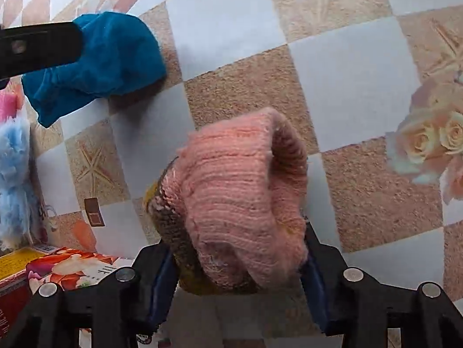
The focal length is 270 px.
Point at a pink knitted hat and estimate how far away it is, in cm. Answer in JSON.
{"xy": [241, 200], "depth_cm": 6.9}
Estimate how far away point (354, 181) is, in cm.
13.6
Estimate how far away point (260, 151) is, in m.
0.07
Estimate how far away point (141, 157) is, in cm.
17.4
